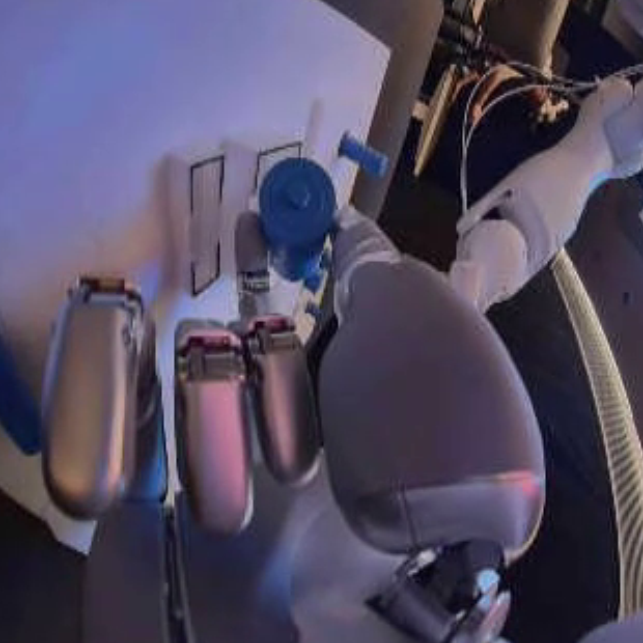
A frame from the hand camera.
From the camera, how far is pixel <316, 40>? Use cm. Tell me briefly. Looks like 13.2 cm.
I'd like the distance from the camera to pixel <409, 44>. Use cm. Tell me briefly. Its depth is about 29.7 cm.
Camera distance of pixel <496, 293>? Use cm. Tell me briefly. I'd say 29.3 cm.
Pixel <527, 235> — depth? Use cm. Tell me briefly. That's 29.6 cm.
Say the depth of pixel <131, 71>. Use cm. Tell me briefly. Depth: 6.1 cm.
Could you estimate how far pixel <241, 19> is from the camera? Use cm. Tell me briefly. 8.5 cm.
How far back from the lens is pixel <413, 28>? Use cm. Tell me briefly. Its depth is about 28.5 cm.
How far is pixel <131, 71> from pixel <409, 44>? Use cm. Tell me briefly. The distance is about 38.6 cm.
